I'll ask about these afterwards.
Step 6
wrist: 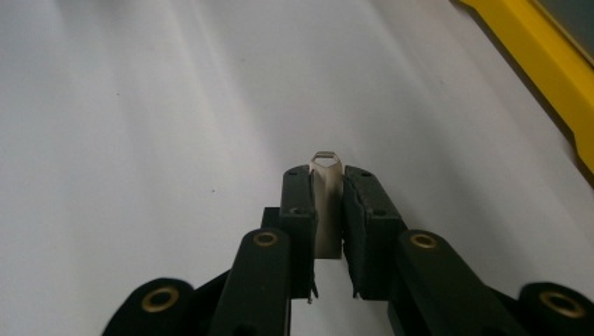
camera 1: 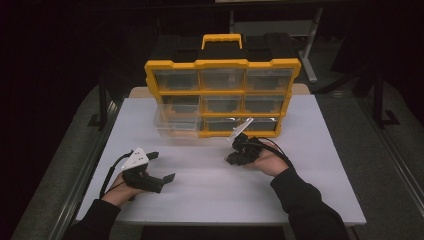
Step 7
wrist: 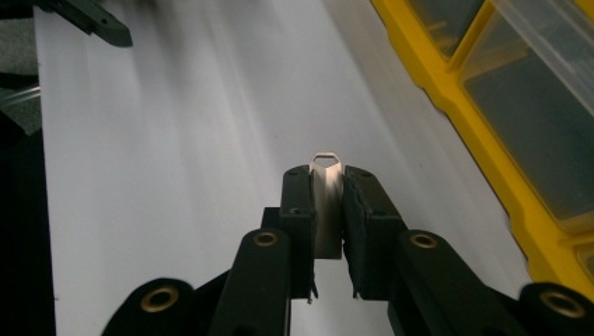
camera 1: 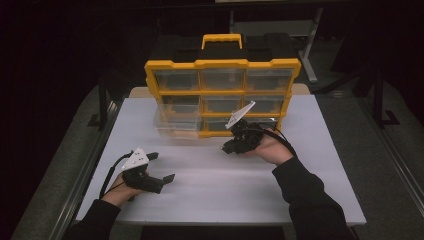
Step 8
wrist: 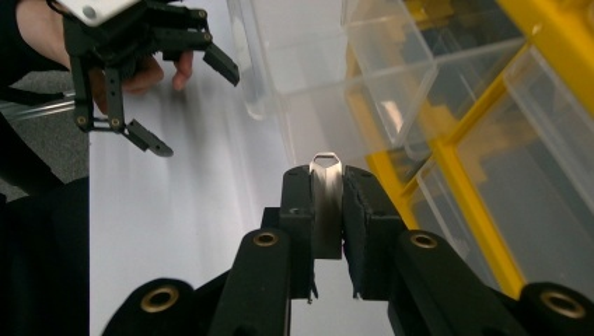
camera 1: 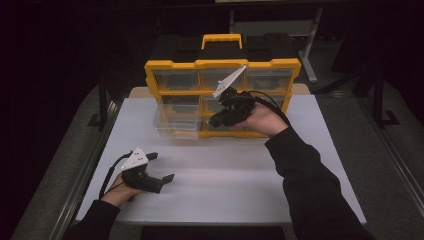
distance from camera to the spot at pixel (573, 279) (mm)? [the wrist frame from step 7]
approximately 158mm
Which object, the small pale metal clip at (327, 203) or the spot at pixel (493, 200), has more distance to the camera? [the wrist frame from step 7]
the spot at pixel (493, 200)
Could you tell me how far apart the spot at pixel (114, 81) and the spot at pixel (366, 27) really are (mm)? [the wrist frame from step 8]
approximately 212mm
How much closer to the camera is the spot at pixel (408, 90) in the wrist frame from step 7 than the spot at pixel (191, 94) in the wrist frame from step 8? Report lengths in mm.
136mm
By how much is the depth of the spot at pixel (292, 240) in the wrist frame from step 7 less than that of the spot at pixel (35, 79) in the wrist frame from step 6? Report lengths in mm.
108mm
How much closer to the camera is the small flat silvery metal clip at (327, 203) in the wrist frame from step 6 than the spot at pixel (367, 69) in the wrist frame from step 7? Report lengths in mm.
150mm
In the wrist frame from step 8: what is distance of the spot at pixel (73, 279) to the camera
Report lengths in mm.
approximately 340mm
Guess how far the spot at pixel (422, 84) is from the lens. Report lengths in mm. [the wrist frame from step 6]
approximately 155mm
